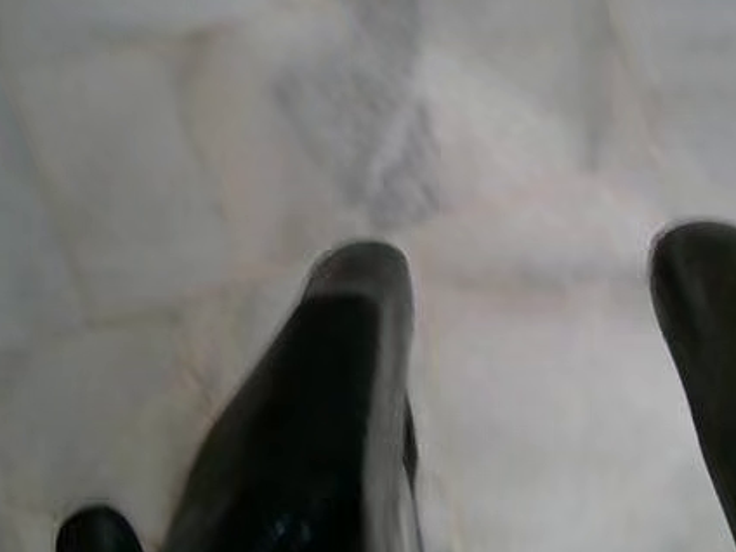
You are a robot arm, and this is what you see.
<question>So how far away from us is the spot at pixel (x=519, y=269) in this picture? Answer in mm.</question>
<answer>around 653 millimeters</answer>
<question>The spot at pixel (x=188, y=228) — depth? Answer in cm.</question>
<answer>around 68.9 centimeters</answer>
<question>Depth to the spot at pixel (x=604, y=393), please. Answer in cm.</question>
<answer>around 63.7 centimeters</answer>
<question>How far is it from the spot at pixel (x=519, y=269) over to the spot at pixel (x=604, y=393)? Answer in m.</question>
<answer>around 0.139 meters</answer>
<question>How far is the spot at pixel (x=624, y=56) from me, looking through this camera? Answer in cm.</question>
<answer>around 66.9 centimeters</answer>
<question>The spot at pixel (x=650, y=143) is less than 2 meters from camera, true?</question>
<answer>yes</answer>
